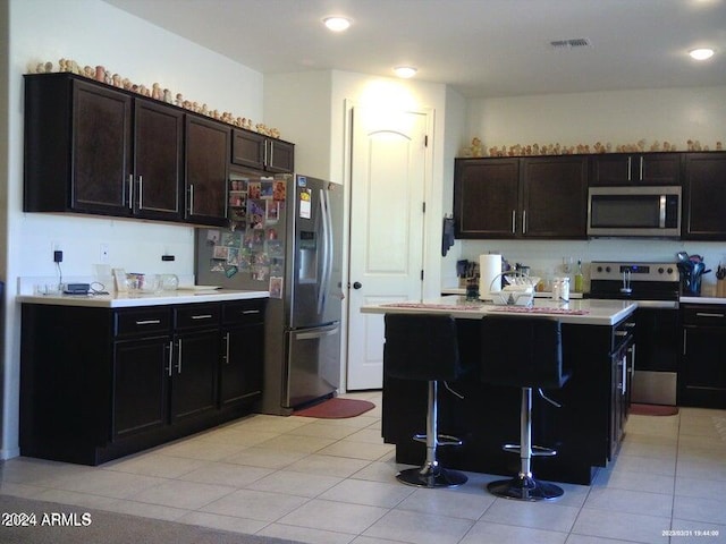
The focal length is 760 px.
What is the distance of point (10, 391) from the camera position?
4203 mm

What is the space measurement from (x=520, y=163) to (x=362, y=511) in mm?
4282

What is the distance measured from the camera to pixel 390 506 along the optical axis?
139 inches

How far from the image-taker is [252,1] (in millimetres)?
4723

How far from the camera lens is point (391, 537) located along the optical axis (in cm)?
312

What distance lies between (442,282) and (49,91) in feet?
12.5

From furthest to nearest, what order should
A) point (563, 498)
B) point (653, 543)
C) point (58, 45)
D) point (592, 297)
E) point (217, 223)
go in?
point (592, 297)
point (217, 223)
point (58, 45)
point (563, 498)
point (653, 543)

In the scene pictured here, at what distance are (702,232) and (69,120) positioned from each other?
5.06 metres

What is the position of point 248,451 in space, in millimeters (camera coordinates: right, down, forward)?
(-678, 1070, 4500)

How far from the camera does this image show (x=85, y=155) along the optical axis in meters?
4.24

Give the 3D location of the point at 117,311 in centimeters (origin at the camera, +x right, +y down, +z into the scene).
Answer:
(-132, 21, 406)

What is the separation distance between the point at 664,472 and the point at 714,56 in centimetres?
326

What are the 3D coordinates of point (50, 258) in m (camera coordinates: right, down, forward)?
(-1.82, -0.08, 4.41)

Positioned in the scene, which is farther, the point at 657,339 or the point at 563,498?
the point at 657,339

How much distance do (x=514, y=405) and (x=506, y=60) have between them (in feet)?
10.2

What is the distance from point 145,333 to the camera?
427 cm

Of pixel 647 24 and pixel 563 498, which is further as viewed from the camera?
pixel 647 24

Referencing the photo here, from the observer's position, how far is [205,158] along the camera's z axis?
5305 millimetres

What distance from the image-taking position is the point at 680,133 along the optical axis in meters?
6.75

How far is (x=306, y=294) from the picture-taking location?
570 cm

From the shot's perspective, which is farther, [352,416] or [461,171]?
[461,171]

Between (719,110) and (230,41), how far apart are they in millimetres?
4249

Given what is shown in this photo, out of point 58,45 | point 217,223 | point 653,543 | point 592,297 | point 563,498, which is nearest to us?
point 653,543
